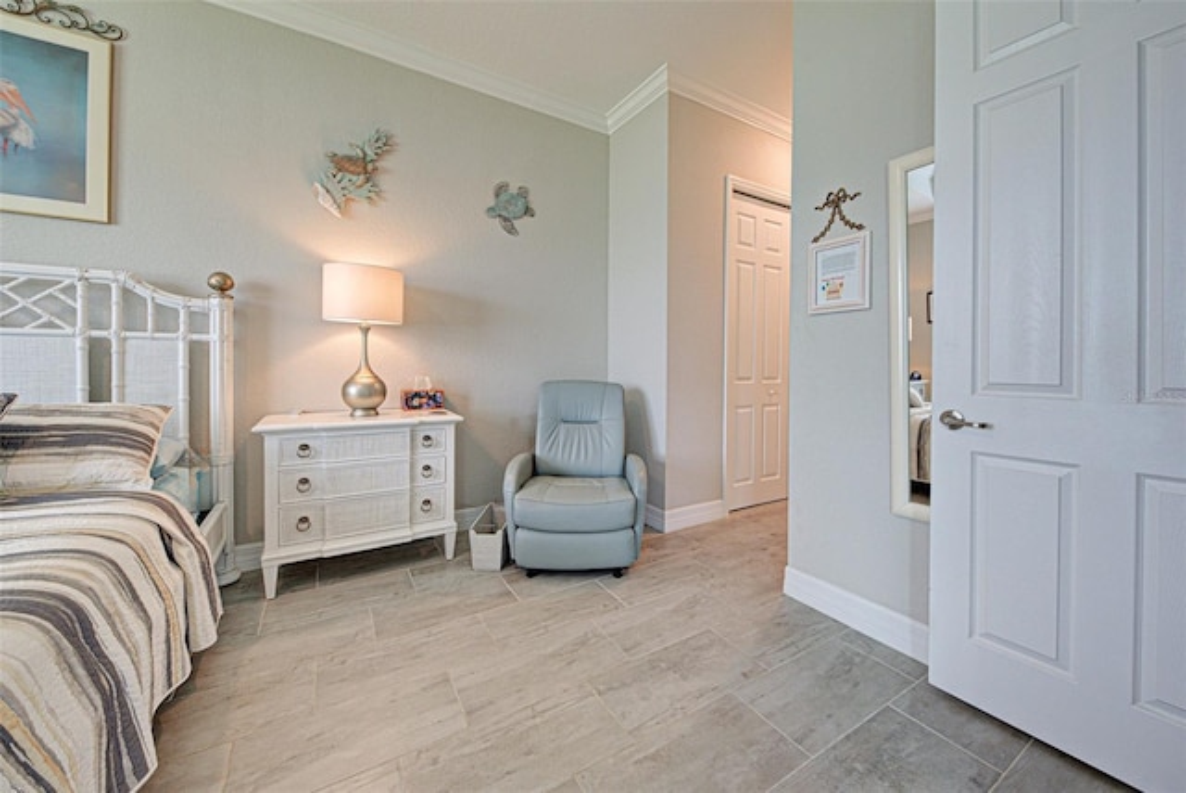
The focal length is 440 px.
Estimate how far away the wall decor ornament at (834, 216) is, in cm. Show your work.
Endpoints: (861, 192), (811, 243)
True size ~ 29.5 cm
Size in pixels = sqrt((861 - 811)**2 + (243 - 192)**2) = 71 px
Depth = focal length * true size / size in pixels = 440 * 29.5 / 71 = 182.8 cm
